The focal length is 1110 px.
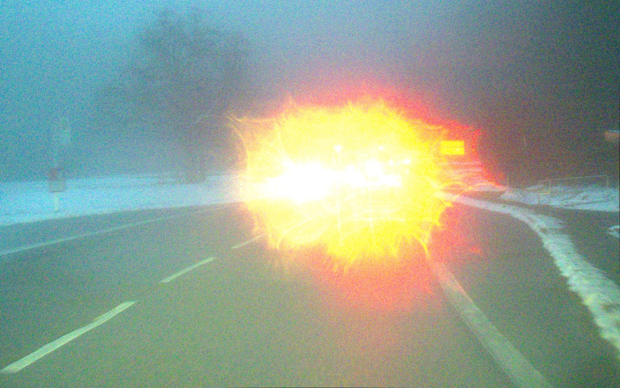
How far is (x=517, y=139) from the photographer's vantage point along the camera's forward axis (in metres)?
68.7

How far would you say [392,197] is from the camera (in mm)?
43416

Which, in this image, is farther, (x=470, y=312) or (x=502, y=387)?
(x=470, y=312)

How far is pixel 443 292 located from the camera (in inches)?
546

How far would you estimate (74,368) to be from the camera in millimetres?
8129

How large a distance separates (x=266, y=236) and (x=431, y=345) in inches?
555

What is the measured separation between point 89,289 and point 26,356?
4.53 m

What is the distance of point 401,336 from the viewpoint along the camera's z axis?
10274mm

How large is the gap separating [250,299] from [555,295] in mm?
4121

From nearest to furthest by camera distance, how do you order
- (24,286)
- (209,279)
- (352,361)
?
1. (352,361)
2. (24,286)
3. (209,279)

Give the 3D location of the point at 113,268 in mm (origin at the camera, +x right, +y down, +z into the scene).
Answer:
(-2732, 1096, 15525)

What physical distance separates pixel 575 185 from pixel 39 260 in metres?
39.5

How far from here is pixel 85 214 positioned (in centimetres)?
3336

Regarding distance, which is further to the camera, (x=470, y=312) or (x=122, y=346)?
(x=470, y=312)

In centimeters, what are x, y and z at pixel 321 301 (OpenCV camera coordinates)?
(16, 128, 1273)

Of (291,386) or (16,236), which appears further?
(16,236)

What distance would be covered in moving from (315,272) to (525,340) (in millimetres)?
5931

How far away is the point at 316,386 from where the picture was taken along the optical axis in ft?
25.6

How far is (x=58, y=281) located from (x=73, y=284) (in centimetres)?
33

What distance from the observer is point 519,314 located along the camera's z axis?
12.3 metres

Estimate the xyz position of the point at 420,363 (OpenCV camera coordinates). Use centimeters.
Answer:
(90, 138, 885)

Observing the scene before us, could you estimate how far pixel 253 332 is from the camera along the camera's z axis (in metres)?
10.2

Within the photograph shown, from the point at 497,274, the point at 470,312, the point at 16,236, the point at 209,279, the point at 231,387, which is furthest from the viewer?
the point at 16,236
